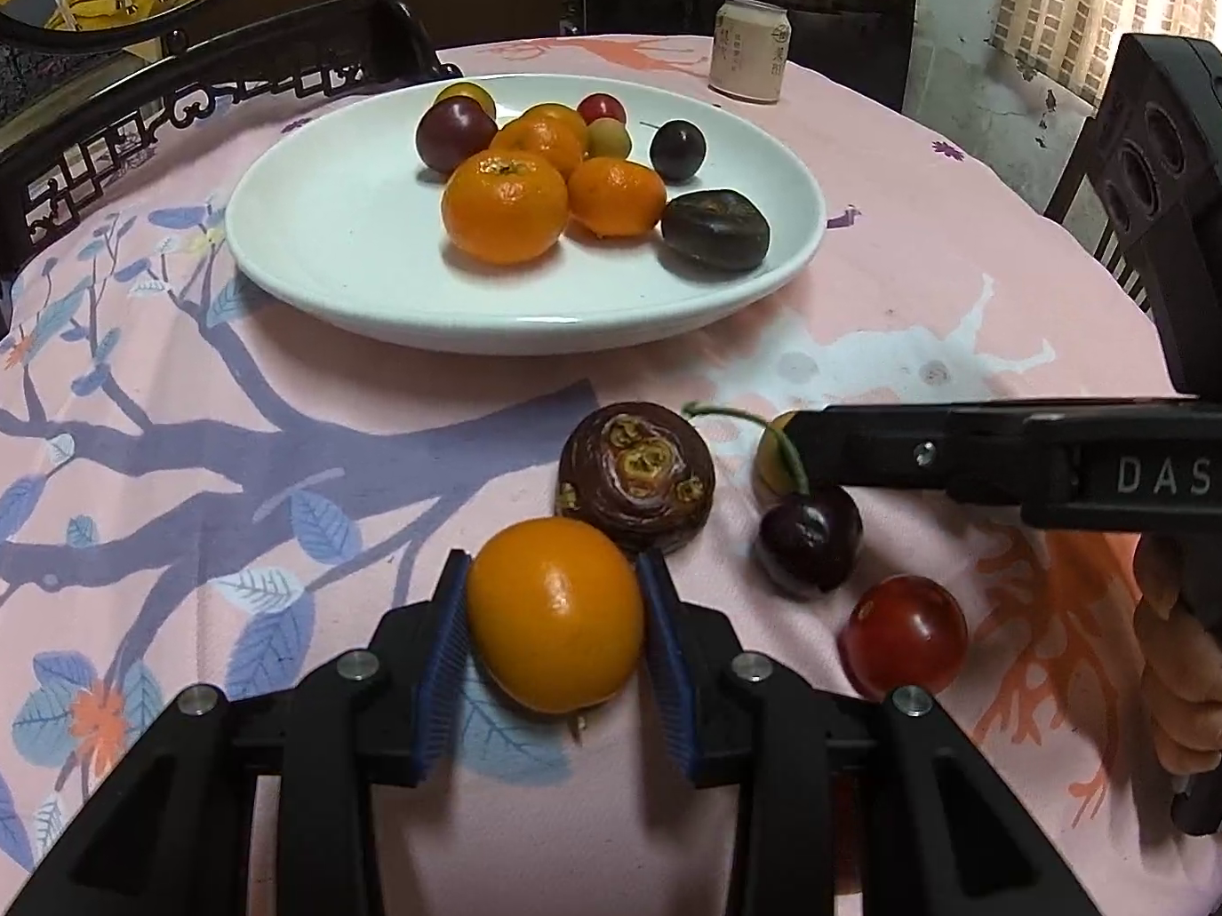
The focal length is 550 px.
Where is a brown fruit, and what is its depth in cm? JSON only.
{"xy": [635, 476], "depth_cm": 12.6}
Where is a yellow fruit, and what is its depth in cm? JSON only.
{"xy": [769, 470], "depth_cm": 13.6}
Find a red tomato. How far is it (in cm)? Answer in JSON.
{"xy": [905, 636], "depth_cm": 9.4}
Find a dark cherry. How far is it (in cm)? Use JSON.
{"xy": [809, 541], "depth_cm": 11.3}
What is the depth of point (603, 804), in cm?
9.4
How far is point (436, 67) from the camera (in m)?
0.356
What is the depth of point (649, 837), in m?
0.089
